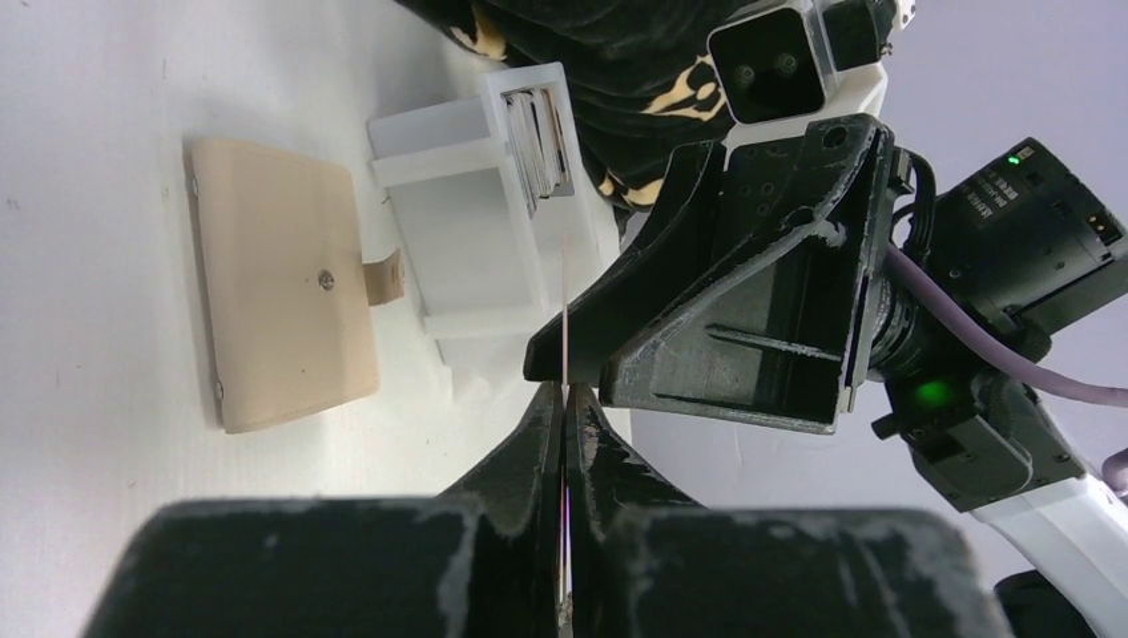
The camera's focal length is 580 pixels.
(1) How wide does the tan card holder measure?
A. 11.5 cm
B. 5.4 cm
C. 3.7 cm
D. 7.9 cm
Solution: D
(2) Estimate the distance from the camera to the tan card holder.
A. 48.1 cm
B. 103.6 cm
C. 22.4 cm
Solution: C
